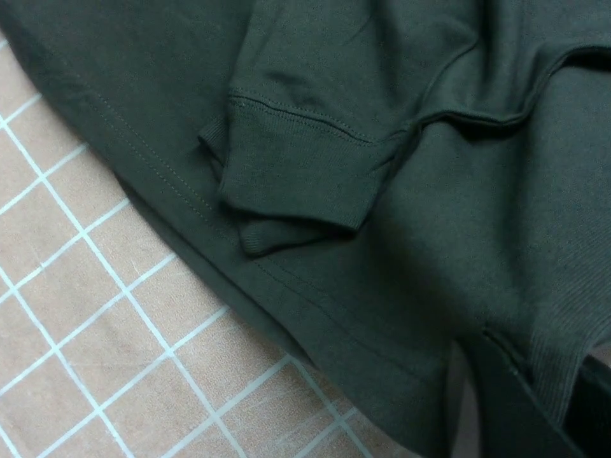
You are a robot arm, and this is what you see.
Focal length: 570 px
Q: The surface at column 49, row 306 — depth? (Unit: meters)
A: 0.304 m
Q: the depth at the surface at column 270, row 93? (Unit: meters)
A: 0.281 m
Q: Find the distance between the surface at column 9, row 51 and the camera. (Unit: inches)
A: 12.9 in
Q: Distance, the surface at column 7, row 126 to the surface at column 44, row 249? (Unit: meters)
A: 0.074 m
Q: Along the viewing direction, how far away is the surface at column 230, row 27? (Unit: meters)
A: 0.314 m
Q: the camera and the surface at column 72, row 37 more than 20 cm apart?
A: yes
